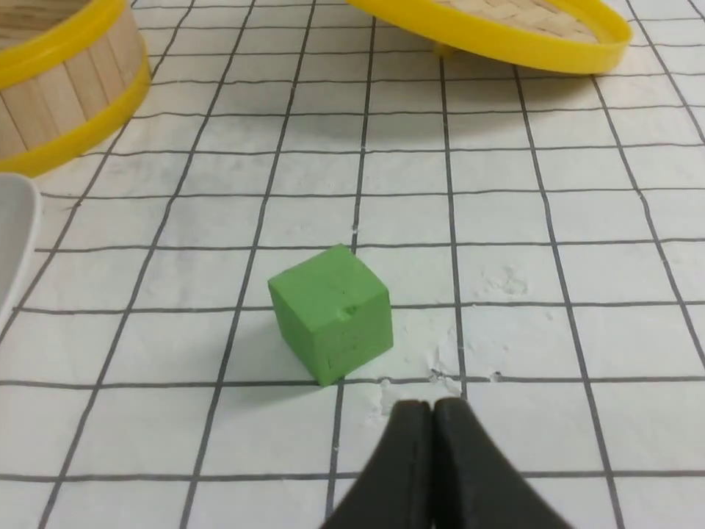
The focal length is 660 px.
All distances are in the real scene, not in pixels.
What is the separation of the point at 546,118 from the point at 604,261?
12.5 cm

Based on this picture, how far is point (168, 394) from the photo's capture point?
26.7 cm

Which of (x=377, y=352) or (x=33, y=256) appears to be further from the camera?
(x=33, y=256)

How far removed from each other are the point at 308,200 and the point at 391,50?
17.5 cm

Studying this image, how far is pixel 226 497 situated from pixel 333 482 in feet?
0.12

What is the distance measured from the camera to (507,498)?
80mm

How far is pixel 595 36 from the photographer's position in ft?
1.46

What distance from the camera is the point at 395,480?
8.6 centimetres

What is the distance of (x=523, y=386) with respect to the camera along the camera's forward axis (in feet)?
0.83

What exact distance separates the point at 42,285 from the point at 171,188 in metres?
0.08

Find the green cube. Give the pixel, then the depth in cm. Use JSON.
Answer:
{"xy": [330, 312], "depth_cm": 24.3}

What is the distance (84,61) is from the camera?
381 millimetres

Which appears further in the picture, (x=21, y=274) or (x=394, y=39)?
(x=394, y=39)

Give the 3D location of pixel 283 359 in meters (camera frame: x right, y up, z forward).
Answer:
(-0.028, -0.039, 0.274)

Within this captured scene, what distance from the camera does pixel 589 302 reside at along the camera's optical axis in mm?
283

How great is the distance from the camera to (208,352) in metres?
0.28

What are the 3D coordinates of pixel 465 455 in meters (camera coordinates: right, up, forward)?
(0.016, -0.027, 0.092)

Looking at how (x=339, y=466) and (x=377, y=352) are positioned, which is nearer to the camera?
(x=339, y=466)
